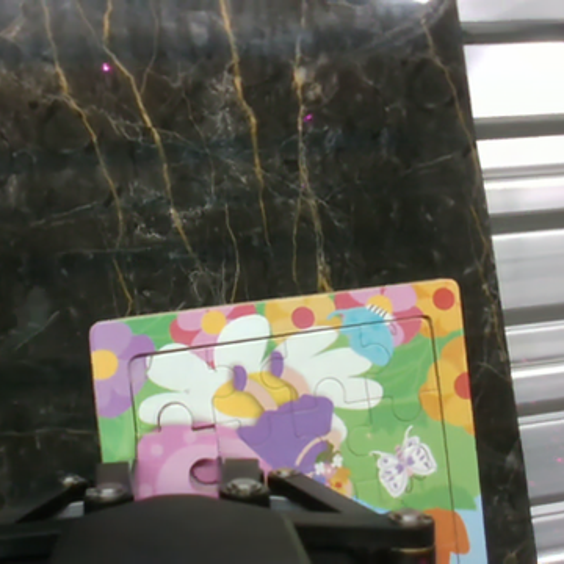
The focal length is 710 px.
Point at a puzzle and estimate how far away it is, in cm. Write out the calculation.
Pixel: (312, 383)
Edges: (103, 457), (472, 419)
Size in pixels = sqrt((472 - 103)^2 + (457 - 419)^2) = 371 px
Physical size ≈ 14.8 cm
Distance from the camera = focal length * physical size / size in pixels = 710 * 14.8 / 371 = 28.3 cm
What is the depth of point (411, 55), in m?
0.287
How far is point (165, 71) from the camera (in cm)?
27.1
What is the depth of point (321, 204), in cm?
28.1
